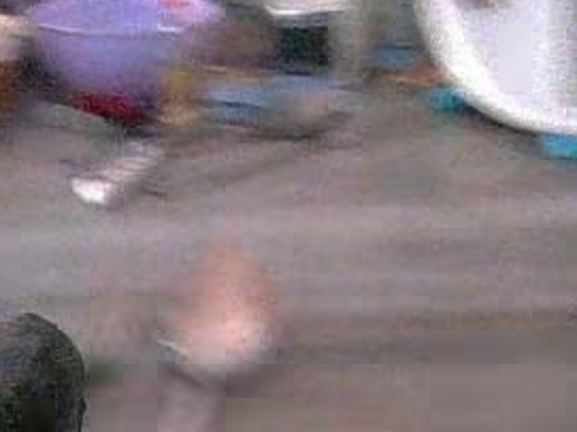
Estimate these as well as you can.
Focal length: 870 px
Estimate the camera's range to pixel column 201, row 420. [mm] Return JSON. Answer: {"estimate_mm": 254}
Please report the distance between the lens and pixel column 203, row 375. [mm] Return JSON. Answer: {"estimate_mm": 279}
In terms of distance to the camera, which is greater: pixel column 54, row 160 or pixel column 154, row 405? Return JSON. Answer: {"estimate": "pixel column 54, row 160"}
Tell me how far into the scene pixel column 431, row 320 sits, measured from the camera. [mm] Return JSON. Answer: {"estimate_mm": 313}
